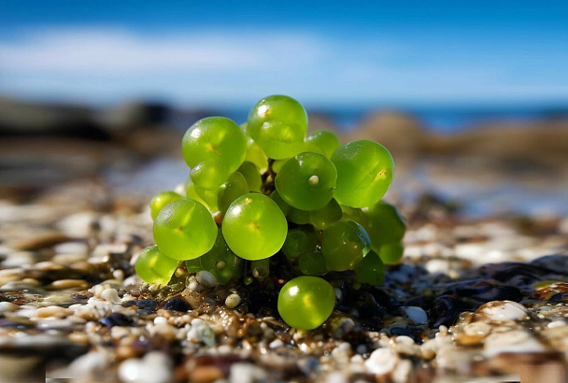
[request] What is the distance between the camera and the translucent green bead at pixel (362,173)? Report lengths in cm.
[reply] 11.3 centimetres.
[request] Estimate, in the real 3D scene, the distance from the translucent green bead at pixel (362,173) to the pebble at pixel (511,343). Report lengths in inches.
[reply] 1.2 inches.
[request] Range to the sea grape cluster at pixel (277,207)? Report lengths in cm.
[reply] 10.9 centimetres.
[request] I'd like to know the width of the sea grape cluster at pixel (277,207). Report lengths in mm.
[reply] 36 millimetres.
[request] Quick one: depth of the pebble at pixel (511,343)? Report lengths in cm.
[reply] 10.5 centimetres.
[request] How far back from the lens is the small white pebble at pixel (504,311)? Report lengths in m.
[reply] 0.113 metres.
